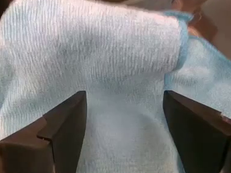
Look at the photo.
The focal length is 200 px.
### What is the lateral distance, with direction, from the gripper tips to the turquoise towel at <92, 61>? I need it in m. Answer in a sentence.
Seen from the wrist camera, the turquoise towel at <92, 61> is offset from the fingertips by 0.017 m to the left.

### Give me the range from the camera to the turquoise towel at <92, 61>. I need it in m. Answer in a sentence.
Seen from the camera, the turquoise towel at <92, 61> lies at a depth of 0.101 m.

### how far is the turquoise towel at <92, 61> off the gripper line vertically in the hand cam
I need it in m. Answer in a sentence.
In the wrist view, the vertical jog that puts the tool tip in line with the turquoise towel at <92, 61> is 0.024 m up.

